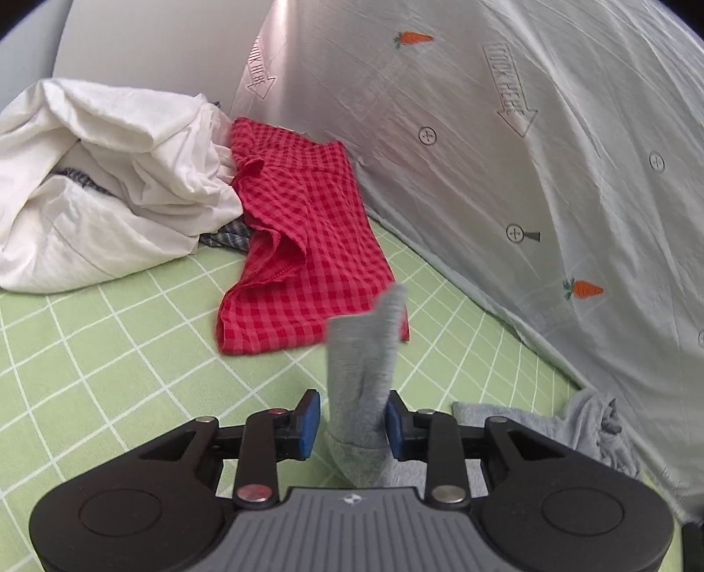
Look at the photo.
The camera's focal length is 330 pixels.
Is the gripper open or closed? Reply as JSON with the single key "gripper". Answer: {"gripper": "open"}
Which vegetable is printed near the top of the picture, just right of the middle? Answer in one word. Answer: Carrot
Is the red checked garment at pixel x=303, y=247 or the spot at pixel x=451, y=324 the nearer one? Answer: the red checked garment at pixel x=303, y=247
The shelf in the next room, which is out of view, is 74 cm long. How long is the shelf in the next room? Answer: 74 cm
The spot at pixel x=434, y=45 is how far from the camera in millimeters? A rough figure will do. Answer: 353 mm
What is the distance between the camera and the spot at pixel x=503, y=274 in millimeters? A rough figure will do. Answer: 457 mm
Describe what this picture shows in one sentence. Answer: A black gripper with blue-lined fingertips reaches toward grey fabric on a green surface with white grid lines, with red checked and white cloths lying beyond it and a pale printed sheet on the right.
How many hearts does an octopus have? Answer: An octopus has three hearts.
